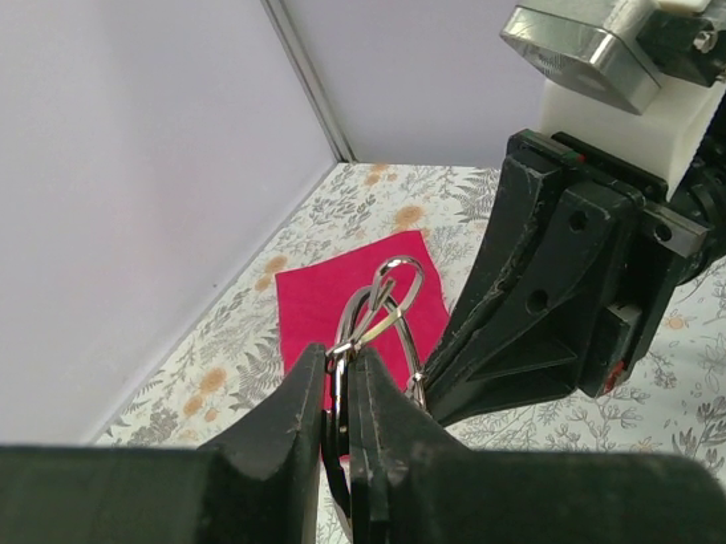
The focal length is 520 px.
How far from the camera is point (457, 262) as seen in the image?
0.662 metres

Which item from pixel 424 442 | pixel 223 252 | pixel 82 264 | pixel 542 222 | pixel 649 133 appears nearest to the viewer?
pixel 424 442

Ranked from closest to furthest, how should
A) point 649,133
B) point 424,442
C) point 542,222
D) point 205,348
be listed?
1. point 424,442
2. point 649,133
3. point 542,222
4. point 205,348

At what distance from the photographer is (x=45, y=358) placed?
646 mm

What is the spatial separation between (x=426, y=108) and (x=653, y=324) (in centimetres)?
68.4

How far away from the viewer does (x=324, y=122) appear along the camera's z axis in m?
0.952

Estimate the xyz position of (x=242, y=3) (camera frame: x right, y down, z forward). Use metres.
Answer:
(-0.184, -0.408, 0.792)

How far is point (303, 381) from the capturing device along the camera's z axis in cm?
10.8

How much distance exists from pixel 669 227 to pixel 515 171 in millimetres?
54

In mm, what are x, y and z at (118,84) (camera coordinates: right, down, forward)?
(-318, -244, 667)

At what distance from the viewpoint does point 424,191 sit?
2.619ft

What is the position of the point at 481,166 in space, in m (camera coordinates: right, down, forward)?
(0.190, -0.170, 0.847)

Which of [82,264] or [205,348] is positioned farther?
[205,348]

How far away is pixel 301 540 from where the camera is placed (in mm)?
53

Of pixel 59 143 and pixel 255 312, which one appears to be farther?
pixel 255 312

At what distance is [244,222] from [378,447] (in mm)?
818

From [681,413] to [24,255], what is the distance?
715 millimetres

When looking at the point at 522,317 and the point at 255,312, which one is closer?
the point at 522,317

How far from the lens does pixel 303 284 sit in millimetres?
712

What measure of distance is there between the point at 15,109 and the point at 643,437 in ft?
2.385

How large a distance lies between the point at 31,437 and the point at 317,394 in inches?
28.07

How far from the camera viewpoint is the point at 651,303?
0.638 ft

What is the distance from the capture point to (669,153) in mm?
168
